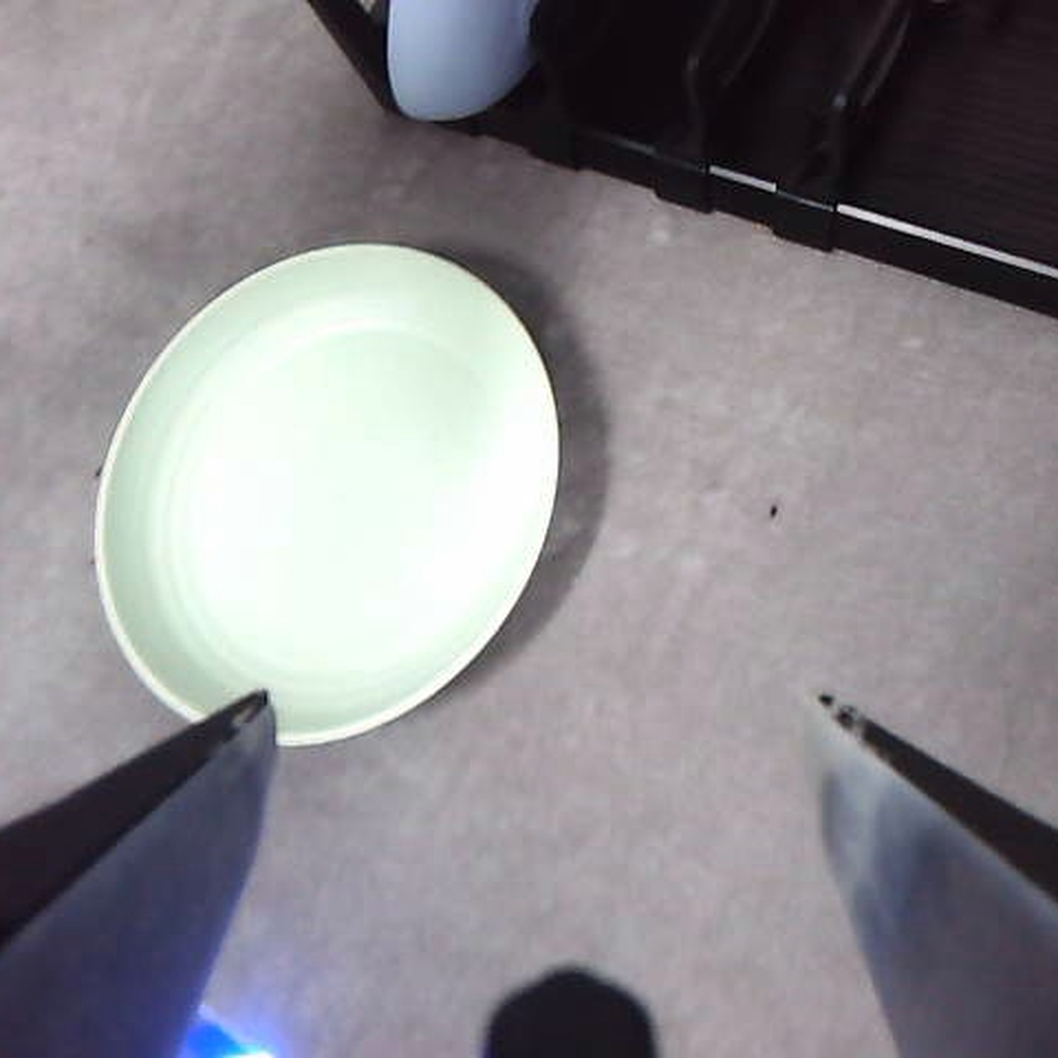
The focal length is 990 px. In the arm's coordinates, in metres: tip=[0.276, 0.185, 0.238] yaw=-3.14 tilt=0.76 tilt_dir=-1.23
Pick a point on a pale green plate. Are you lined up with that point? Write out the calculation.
Pale green plate: pixel (327, 490)
Spot straight below the gripper: (756, 833)
Offset right in the picture ~ -0.166 m
Offset up in the picture ~ 0.134 m
Picture right, in the arm's axes = (cos(yaw), sin(yaw)) = (cos(-3.14), sin(-3.14)) = (-1.000, -0.002)
Picture up, in the arm's axes = (-sin(yaw), cos(yaw)) = (0.002, -1.000)
Move = offset right * picture right + offset up * picture up = -0.166 * (-1.000, -0.002) + 0.134 * (0.002, -1.000) = (0.166, -0.134) m
Goal = tip + move = (0.276, 0.185) + (0.166, -0.134) = (0.442, 0.051) m
Distance to move = sqrt(0.166**2 + (-0.134)**2) = 0.213 m
Lined up (within 0.02 m)? 0.213 >= 0.02, so no
